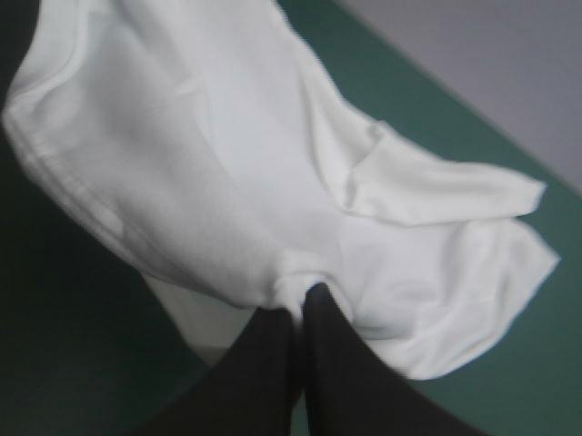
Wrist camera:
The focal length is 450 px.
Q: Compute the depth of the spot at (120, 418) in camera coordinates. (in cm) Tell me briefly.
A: Maybe 33.8 cm.
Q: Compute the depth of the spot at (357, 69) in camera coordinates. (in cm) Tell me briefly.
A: Maybe 57.6 cm.
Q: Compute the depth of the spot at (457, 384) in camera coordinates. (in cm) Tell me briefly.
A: Maybe 43.9 cm.
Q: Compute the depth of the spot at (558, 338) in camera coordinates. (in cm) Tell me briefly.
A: Maybe 50.1 cm.
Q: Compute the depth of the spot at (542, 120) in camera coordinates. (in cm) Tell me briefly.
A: Maybe 65.8 cm.
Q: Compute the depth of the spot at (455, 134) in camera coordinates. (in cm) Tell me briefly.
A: Maybe 58.8 cm.
